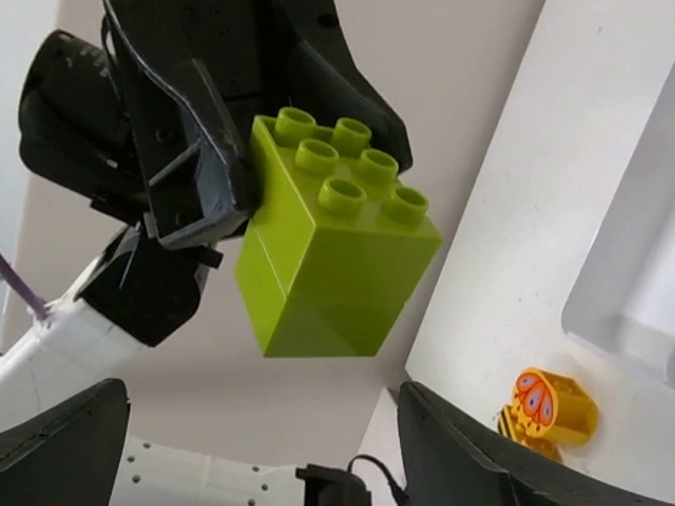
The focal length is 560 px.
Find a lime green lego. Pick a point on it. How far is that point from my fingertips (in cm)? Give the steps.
Where the fingertips would meet: pixel (259, 393), depth ~ 14.9 cm
Lime green lego: pixel (341, 240), depth ~ 11.2 cm
Ahead = object depth - fingertip depth = 11.2 - 14.9 = -3.7 cm
Right of the fingertips ~ 1.8 cm
Down from the fingertips ~ -3.5 cm
Straight-line distance = sqrt(ahead**2 + right**2 + down**2) = sqrt((-3.7)**2 + 1.8**2 + (-3.5)**2) = 5.4 cm
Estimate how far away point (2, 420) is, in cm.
41.0
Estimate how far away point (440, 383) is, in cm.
65.0
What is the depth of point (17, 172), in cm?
195.9
